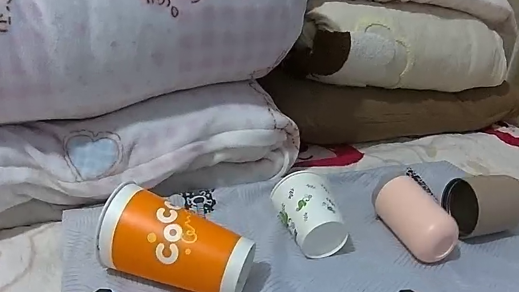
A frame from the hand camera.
For a person standing opposite the camera and facing it, which side of the brown cup at x=485, y=203 is the orange cup at x=155, y=239 on from their point of view, right or left? Answer in JSON.
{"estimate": "right"}
If a sheet were pulled sideways across the picture so it covered the brown cup at x=485, y=203 before the orange cup at x=155, y=239, which side would it come from, right or left? Answer in JSON.
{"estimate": "right"}
To tow the pink cup at x=402, y=203 toward the nearer side edge of the picture, do you pull it right? Answer in JSON.
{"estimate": "yes"}
